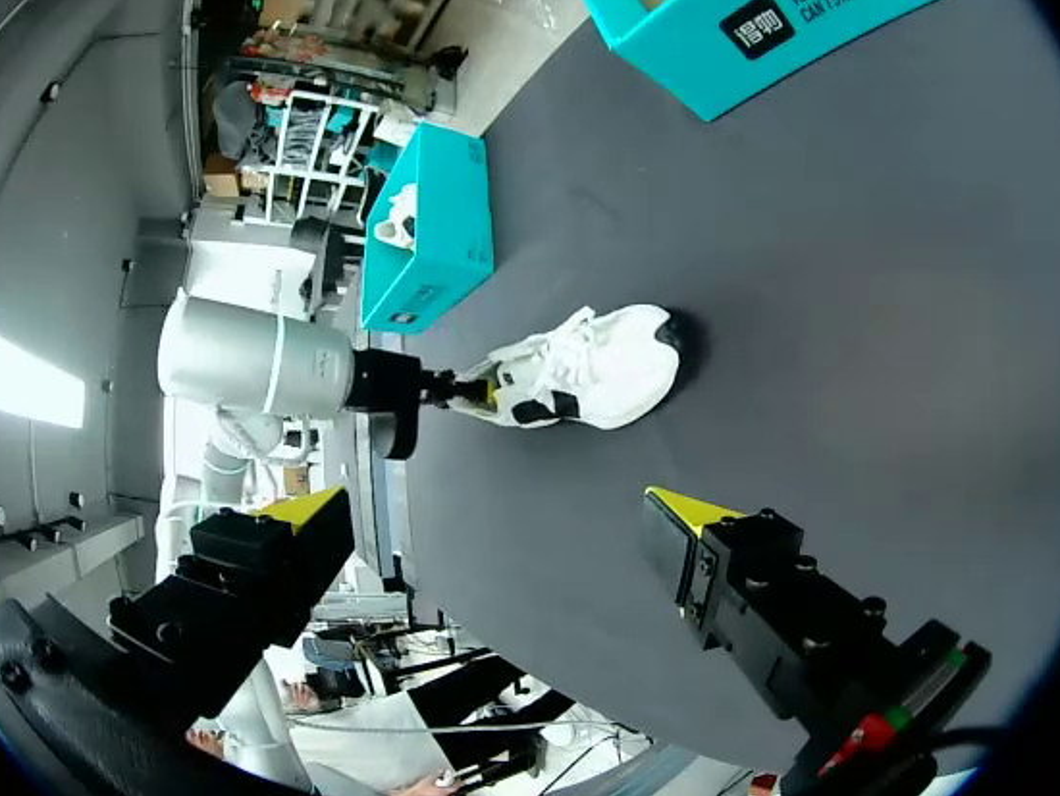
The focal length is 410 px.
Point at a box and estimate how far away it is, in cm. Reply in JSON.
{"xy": [411, 288], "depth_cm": 69.2}
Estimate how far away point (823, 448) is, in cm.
22.2
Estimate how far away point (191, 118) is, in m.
2.883
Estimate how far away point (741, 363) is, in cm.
29.5
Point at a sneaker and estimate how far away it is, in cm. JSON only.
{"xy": [598, 372], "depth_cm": 36.1}
